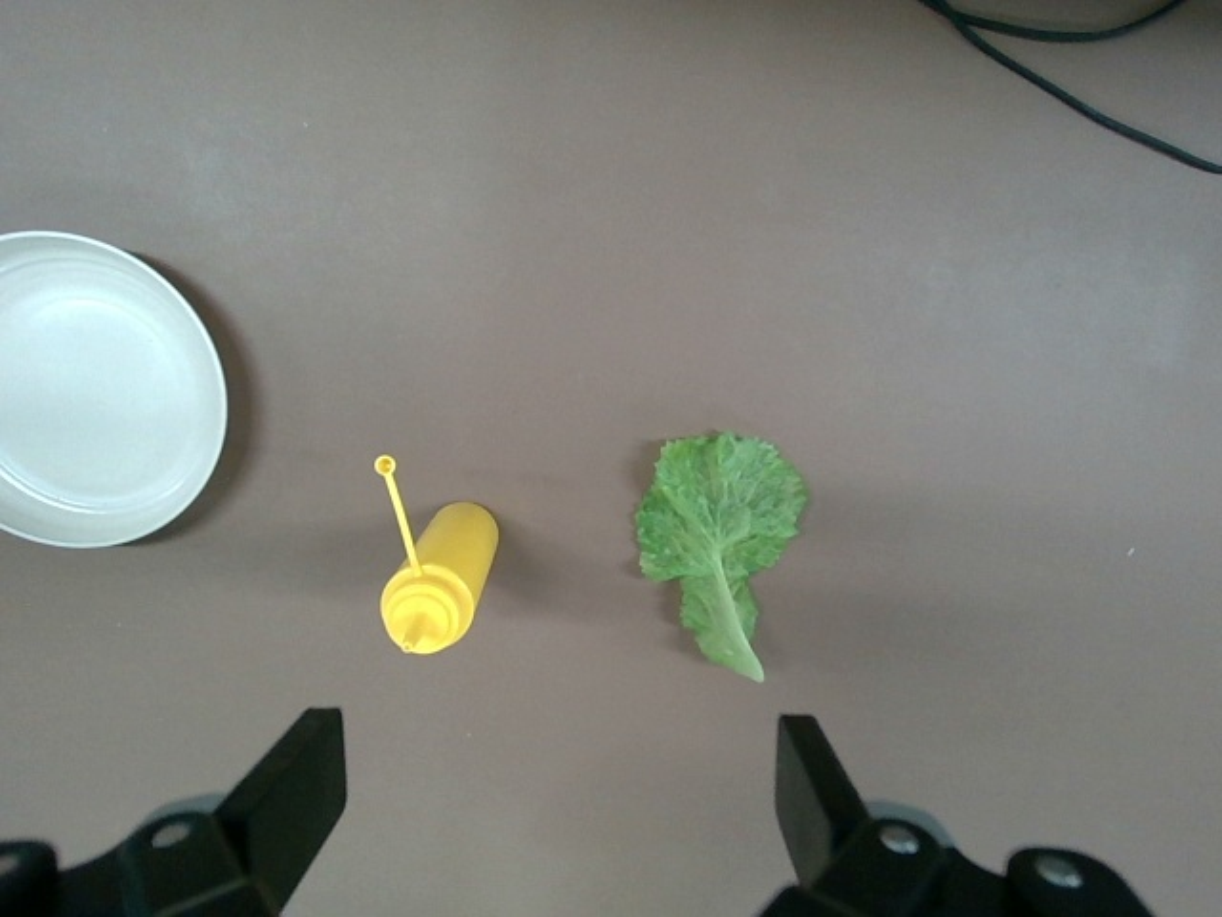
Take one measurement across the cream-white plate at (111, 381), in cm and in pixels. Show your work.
True size ≈ 19.1 cm
Edge pixels: (113, 247), (113, 543)
Size in the image = 543 - 247 = 296 px
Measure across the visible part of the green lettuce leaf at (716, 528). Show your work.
True size ≈ 13.8 cm
Edge pixels: (691, 629), (739, 436)
Size in the image = √((739 - 691)² + (629 - 436)²) = 199 px
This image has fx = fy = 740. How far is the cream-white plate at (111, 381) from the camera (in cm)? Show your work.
Depth = focal length × true size / size in the image = 740 × 19.1 / 296 = 47.8 cm
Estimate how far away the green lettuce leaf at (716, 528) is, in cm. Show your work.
Depth = focal length × true size / size in the image = 740 × 13.8 / 199 = 51.3 cm
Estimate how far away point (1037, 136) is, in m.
0.49
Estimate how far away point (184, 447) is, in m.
0.49
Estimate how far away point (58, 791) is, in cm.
53.7
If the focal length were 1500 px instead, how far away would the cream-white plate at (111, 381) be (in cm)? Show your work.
Depth = focal length × true size / size in the image = 1500 × 19.1 / 296 = 96.8 cm
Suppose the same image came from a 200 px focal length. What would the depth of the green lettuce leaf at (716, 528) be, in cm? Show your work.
Depth = focal length × true size / size in the image = 200 × 13.8 / 199 = 13.9 cm
